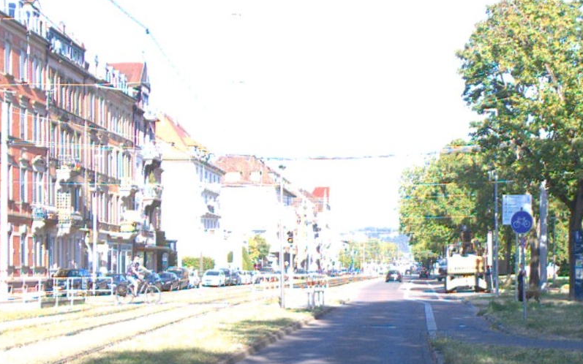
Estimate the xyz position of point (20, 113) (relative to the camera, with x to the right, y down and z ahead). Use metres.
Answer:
(-16.92, -4.00, 74.55)

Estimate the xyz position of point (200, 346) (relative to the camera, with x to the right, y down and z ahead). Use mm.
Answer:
(-1517, 2641, 19730)

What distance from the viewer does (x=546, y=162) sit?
165 feet

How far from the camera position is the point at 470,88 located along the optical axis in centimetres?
7037

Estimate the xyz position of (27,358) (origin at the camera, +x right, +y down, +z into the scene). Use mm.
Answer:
(-3828, 2444, 17064)

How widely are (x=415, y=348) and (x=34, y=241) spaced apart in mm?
57162

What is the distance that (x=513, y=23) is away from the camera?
46145 mm

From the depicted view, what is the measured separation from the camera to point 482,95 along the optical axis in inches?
2724

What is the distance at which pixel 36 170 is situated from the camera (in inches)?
3053

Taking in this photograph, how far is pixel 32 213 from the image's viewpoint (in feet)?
251

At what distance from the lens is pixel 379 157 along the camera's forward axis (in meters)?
60.6

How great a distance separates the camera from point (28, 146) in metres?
76.2

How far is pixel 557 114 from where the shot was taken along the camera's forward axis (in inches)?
1891
